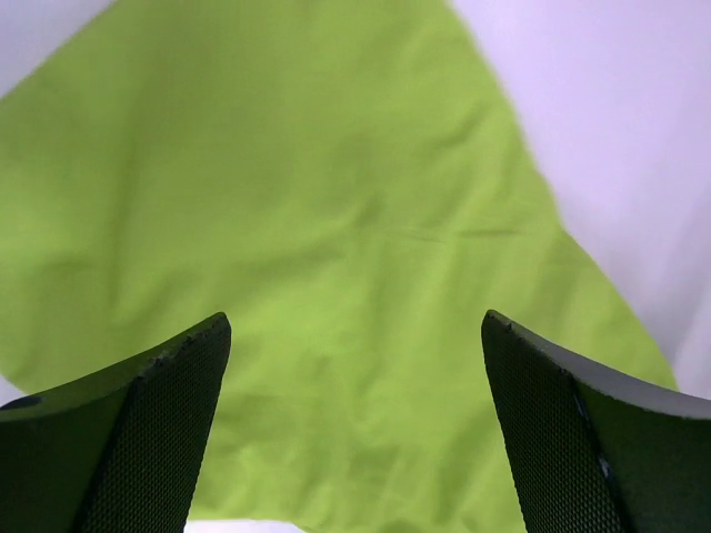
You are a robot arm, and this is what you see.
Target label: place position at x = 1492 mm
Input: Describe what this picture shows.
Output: A piece of lime green cloth with light wrinkles lies on a pale surface, with two dark textured gripper fingers in front of it.
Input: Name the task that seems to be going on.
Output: Handling a piece of cloth
Input: I need the actual distance from point <262, 498> to the spot near <311, 200>, not the on-screen one. I need it in inches. Just the number.
Output: 7.8
Input: In this picture, how far from the camera is point <578, 52>? I need it in inches. Just the number.
Output: 12.2
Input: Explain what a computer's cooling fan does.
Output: It moves air through the computer to carry heat away from its parts.
Input: Which of the two, the spot near <311, 200> or point <682, 289>, is further from the camera?
Output: point <682, 289>
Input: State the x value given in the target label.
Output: 1492 mm
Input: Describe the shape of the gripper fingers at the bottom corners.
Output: They are wedge-shaped, each narrowing to a rounded tip that points inward and up.
